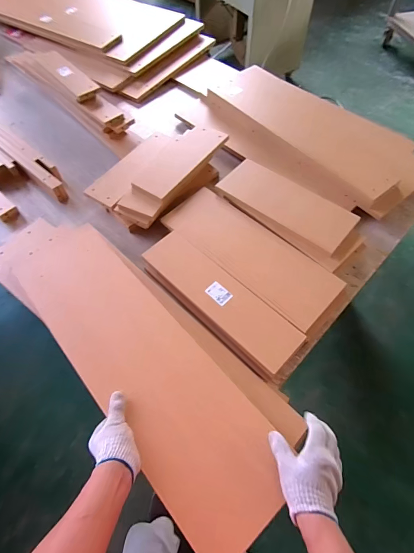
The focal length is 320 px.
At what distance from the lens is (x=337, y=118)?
3.564 feet

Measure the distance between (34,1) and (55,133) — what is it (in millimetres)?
853

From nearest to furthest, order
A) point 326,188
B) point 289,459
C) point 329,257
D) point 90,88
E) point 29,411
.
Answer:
1. point 289,459
2. point 329,257
3. point 326,188
4. point 90,88
5. point 29,411

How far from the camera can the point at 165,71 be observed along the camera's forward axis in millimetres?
1338

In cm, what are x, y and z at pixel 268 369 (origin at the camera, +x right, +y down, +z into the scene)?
(13.2, 20.0, 69.7)

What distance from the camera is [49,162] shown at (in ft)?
3.498

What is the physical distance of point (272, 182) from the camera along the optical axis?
37.06 inches

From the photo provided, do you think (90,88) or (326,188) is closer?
(326,188)

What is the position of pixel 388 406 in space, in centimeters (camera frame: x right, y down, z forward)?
(78.9, 56.4, 140.5)

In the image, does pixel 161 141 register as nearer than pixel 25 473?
Yes

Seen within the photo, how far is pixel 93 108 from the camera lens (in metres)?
1.152

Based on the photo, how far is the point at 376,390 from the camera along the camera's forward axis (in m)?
1.419

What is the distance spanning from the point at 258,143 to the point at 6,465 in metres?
1.612

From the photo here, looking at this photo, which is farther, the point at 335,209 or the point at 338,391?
the point at 338,391

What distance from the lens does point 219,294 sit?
2.564ft

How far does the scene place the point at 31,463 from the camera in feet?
4.352

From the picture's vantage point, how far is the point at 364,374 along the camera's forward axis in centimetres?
145.0

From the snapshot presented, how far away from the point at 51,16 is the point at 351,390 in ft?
6.939

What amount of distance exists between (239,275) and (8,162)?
2.725 feet

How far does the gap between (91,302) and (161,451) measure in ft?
1.157

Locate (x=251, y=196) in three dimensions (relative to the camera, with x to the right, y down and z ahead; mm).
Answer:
(130, -232, 937)

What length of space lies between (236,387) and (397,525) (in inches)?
44.24

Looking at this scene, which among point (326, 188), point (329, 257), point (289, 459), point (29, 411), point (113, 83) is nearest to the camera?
point (289, 459)
